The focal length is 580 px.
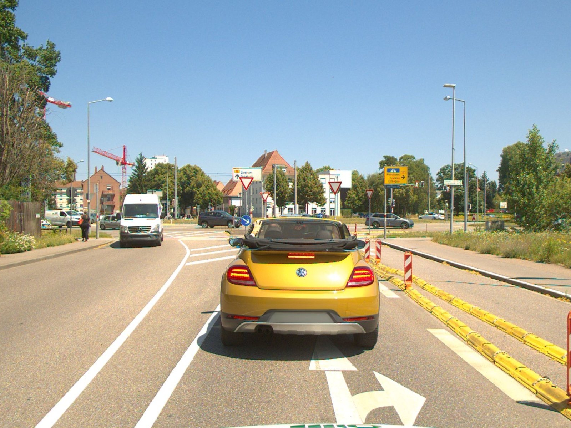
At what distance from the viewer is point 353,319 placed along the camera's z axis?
229 inches

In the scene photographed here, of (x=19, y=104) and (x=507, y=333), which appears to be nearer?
(x=507, y=333)

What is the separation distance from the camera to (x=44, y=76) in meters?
32.7

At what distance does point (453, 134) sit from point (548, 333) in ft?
82.9

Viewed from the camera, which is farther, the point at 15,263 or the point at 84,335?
the point at 15,263

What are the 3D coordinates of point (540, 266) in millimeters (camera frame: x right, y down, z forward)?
(6988, 1373, 15597)

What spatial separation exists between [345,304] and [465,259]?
13.9m

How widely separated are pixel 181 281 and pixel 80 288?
7.00ft

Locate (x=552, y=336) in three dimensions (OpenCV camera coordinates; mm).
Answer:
(3413, 1489, 7261)

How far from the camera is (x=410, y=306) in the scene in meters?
9.51

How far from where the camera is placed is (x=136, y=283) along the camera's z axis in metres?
13.1

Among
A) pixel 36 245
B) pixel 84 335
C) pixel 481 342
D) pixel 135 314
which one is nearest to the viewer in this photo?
pixel 481 342

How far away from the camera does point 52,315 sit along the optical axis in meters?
9.26

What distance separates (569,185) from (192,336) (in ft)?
104

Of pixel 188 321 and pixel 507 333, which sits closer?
pixel 507 333

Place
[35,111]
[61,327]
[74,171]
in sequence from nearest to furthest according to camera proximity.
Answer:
1. [61,327]
2. [35,111]
3. [74,171]

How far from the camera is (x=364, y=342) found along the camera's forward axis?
6160 millimetres

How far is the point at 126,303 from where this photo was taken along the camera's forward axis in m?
10.2

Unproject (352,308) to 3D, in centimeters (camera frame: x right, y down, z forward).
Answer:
(68, 91, 582)

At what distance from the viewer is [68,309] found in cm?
967

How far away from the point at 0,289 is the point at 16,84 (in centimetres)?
1699

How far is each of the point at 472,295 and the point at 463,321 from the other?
3386mm

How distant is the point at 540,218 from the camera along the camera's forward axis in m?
33.2
